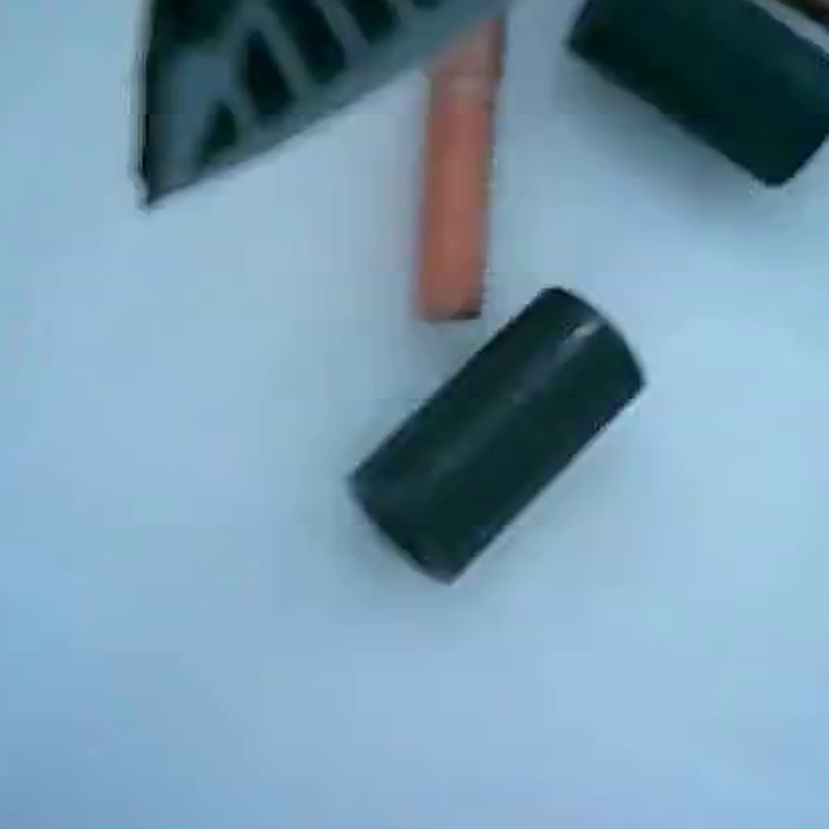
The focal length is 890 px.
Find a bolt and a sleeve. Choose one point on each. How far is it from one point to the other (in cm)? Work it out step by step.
Bolt: at (458, 186), depth ≈ 21.9 cm
Sleeve: at (498, 433), depth ≈ 20.0 cm
Difference in the image plane ≈ 6.2 cm
Depth difference = 21.9 - 20.0 = 1.9 cm
Straight-line distance = √(difference in the image plane² + depth difference²) = √(6.2² + 1.9²) = 6.5 cm
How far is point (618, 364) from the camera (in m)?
0.204
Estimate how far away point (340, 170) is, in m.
0.241
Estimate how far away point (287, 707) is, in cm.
25.3
